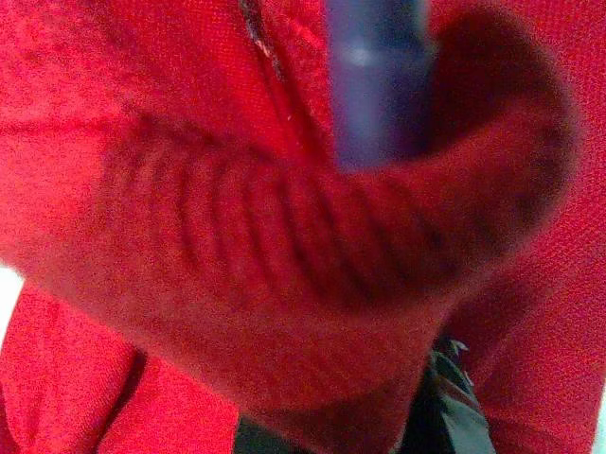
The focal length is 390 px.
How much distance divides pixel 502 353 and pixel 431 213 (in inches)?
1.98

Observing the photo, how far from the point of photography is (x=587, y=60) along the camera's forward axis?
2.53 inches

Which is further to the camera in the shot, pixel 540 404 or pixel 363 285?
pixel 540 404

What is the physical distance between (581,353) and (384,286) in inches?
2.43

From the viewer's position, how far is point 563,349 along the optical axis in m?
0.084

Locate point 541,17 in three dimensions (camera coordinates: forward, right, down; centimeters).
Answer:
(6.3, 4.0, -3.5)

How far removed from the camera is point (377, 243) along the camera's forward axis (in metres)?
0.055

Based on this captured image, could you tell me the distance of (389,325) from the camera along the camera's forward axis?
0.182ft

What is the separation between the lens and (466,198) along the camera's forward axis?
58 millimetres

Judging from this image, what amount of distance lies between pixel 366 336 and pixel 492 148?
0.036 m

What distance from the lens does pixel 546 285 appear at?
7.3 cm

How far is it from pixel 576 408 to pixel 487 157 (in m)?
0.069

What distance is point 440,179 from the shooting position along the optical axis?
0.060 meters

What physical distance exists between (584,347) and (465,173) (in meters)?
0.056

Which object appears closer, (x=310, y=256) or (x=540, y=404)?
(x=310, y=256)

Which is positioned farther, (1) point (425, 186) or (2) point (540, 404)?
(2) point (540, 404)

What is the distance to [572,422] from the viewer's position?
0.298 feet

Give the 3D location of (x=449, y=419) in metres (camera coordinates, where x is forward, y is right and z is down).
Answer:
(0.056, 0.021, 0.028)

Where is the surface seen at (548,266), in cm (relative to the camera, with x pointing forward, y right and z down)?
(7.1, 4.6, 0.7)

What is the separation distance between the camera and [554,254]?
0.070 m
